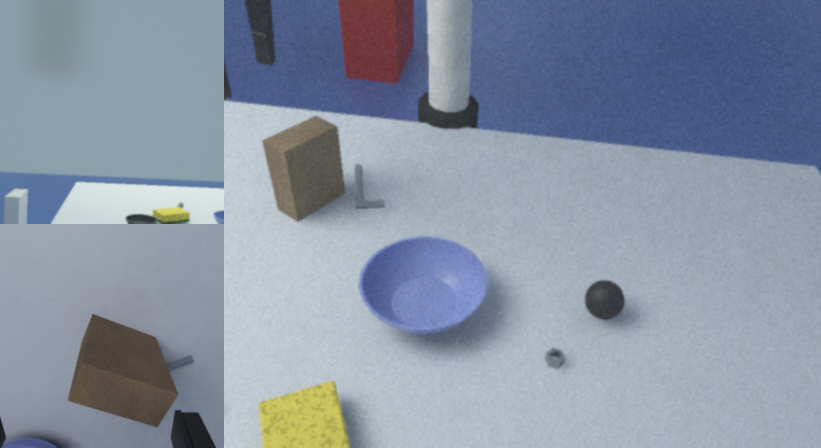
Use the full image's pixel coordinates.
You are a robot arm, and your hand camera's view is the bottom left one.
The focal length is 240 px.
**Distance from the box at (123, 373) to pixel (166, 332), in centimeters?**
10.3 centimeters

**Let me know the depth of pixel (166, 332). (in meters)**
0.249 meters

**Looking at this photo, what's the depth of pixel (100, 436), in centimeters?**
31.1 centimeters

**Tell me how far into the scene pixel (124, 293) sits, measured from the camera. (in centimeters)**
23.1 centimeters

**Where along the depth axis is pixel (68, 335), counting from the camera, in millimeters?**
250 millimeters

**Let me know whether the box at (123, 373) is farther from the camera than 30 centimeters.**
no

